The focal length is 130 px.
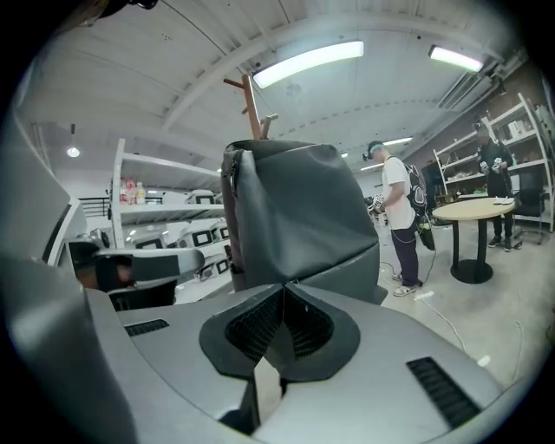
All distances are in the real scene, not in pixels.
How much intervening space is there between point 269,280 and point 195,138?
8.160 feet

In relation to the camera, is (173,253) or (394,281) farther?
(394,281)

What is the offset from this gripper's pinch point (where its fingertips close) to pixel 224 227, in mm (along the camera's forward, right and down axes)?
(1470, -754, 26)

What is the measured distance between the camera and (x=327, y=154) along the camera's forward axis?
0.240 meters

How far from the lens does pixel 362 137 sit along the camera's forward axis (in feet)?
9.548

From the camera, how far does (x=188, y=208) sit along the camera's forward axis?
103.3cm

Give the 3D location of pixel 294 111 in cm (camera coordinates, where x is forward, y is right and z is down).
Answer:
(181.6, 17.8, -186.0)

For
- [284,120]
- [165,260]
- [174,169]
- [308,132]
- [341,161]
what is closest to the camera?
[165,260]

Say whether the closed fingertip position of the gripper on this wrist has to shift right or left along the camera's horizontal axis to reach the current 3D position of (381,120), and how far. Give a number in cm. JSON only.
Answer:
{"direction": "right", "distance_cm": 230.8}

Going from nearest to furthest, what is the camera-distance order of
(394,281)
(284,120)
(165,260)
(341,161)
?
1. (165,260)
2. (341,161)
3. (394,281)
4. (284,120)

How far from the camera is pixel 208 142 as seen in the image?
1881mm

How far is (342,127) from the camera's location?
241.7 cm

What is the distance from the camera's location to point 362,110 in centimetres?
186.4

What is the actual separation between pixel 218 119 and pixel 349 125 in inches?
105.90

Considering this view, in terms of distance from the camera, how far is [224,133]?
6.290ft

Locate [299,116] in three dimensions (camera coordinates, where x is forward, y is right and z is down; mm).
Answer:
(1962, 282, -1882)

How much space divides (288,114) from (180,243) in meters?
2.443

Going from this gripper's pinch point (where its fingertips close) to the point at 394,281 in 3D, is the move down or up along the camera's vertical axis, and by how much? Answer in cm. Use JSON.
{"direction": "down", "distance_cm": 68.1}

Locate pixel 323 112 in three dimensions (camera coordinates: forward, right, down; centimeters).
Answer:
(191.4, 72.9, -199.3)

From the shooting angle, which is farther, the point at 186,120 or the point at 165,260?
the point at 186,120

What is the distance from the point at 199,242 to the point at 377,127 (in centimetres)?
427.7

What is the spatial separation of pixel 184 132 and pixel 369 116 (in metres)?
3.520

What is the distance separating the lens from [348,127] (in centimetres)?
245.9

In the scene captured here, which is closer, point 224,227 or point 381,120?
point 224,227

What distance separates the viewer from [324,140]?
2.911 metres

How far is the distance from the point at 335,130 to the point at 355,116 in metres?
0.558

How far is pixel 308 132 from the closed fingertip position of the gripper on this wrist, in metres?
3.157
